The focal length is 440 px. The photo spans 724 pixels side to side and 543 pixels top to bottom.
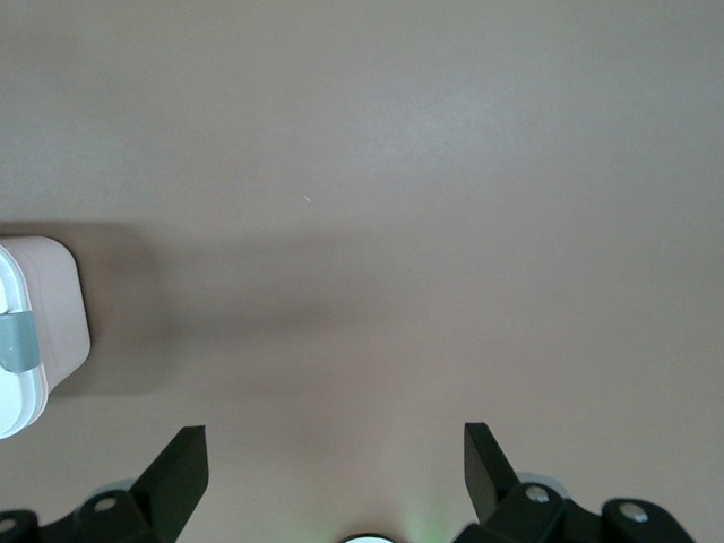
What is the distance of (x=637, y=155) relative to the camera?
57.5 cm

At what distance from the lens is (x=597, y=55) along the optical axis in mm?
550

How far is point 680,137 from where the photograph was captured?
1.870 feet

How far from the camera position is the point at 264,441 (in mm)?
669

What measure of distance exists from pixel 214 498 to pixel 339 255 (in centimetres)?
44.3

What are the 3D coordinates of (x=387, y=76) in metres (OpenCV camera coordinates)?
(0.029, -0.252, 0.557)

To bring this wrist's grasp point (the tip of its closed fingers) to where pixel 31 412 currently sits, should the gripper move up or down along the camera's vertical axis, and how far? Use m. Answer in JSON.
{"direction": "down", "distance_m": 0.098}

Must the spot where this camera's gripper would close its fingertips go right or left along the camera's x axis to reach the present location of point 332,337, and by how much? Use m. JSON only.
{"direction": "left", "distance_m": 0.036}

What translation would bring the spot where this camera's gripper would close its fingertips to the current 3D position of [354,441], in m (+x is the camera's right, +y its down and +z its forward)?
(-0.005, 0.198, 0.504)

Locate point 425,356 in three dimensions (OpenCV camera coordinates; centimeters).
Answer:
(8.9, 12.2, 63.8)

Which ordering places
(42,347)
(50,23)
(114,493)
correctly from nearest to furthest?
1. (114,493)
2. (42,347)
3. (50,23)

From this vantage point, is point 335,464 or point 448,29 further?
point 335,464

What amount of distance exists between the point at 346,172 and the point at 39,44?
419 mm

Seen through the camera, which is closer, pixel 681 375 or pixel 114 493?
pixel 114 493

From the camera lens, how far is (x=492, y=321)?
0.626 meters

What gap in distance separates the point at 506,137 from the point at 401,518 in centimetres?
59.9

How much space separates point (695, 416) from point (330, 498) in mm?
572

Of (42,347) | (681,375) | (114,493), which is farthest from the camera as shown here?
(681,375)

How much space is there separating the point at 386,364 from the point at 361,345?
0.047 m

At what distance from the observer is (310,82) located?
55.9 centimetres

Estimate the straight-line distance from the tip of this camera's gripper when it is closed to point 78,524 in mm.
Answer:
85

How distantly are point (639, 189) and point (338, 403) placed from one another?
0.517 meters

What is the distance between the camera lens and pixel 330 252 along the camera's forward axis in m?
0.606

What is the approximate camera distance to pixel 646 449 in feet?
2.192

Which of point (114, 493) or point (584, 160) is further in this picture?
point (584, 160)

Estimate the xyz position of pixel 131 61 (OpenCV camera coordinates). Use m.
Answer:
(-0.298, -0.271, 0.554)

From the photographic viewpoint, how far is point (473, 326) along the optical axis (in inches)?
24.71
